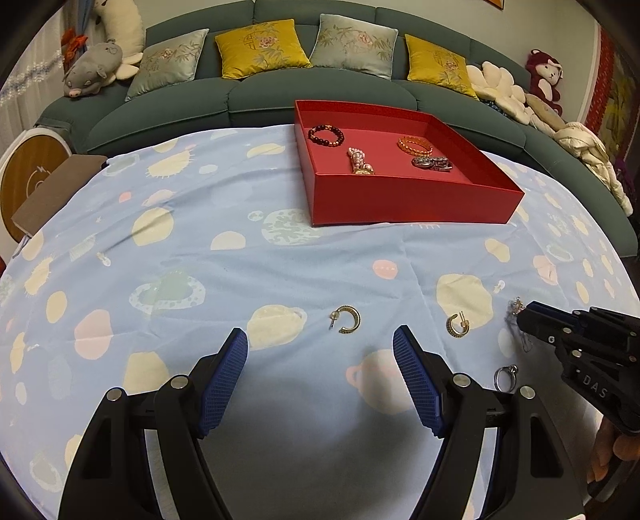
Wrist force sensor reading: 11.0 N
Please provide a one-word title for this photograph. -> Jewelry
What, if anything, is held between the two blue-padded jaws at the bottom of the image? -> The blue-padded jaws are open and are not holding anything.
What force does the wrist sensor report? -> 11.0 N
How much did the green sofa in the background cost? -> The price of the sofa cannot be determined from the photograph.
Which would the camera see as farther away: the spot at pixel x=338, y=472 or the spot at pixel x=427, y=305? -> The spot at pixel x=427, y=305
